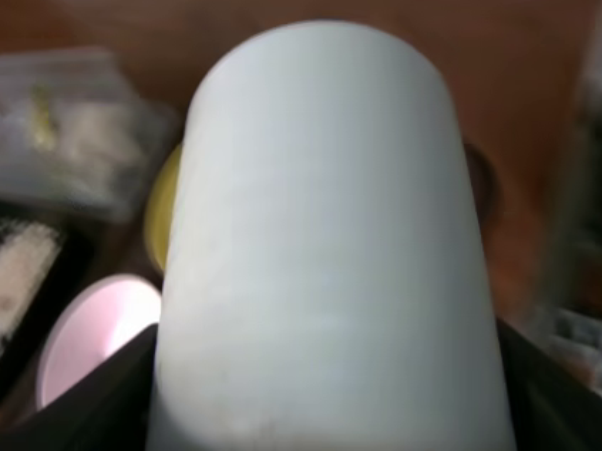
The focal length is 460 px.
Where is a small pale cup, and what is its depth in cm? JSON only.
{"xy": [329, 209], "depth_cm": 7.6}
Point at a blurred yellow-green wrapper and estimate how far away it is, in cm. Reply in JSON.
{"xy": [43, 118], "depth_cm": 52.3}
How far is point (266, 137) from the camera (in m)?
0.085
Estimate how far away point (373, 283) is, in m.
0.071
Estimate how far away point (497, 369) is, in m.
0.078
